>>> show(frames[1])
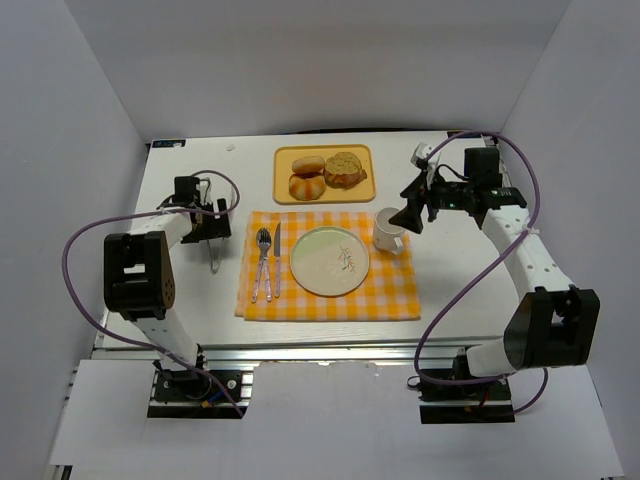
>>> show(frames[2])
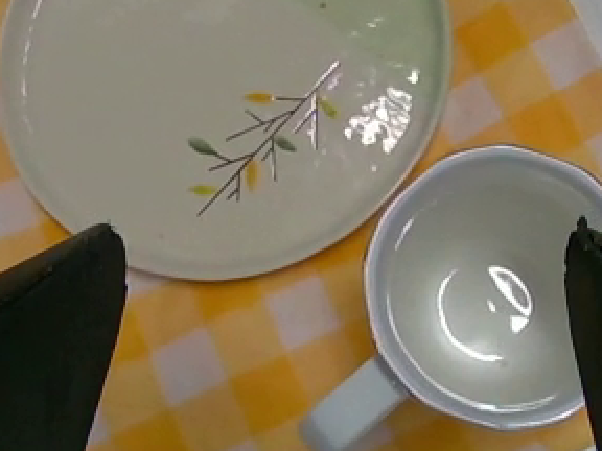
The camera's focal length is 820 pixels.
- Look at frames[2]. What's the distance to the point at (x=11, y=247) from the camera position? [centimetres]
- The camera is 37.7cm from the point at (x=11, y=247).
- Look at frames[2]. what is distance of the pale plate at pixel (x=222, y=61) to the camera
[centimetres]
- That's 37.9cm.
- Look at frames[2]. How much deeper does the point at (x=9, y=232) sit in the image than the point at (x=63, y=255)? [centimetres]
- Depth difference is 25.1cm.
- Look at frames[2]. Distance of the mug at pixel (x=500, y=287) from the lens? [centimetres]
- Looks like 33.1cm.
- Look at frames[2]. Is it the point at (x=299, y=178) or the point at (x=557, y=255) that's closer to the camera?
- The point at (x=557, y=255) is closer.
